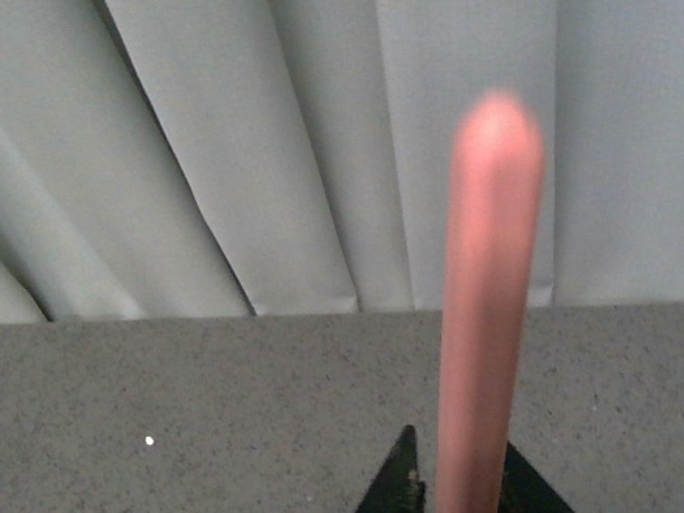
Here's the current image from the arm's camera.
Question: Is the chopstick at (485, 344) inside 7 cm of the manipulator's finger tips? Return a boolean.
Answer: true

